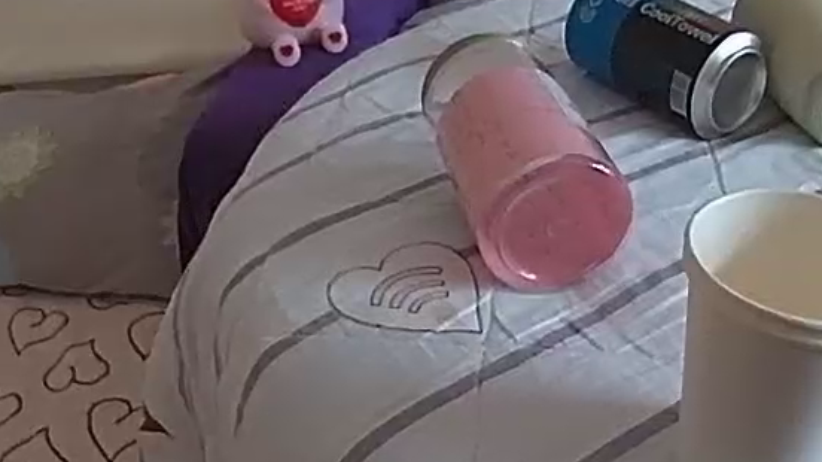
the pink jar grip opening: 62mm
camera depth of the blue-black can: 469mm
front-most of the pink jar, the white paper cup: the white paper cup
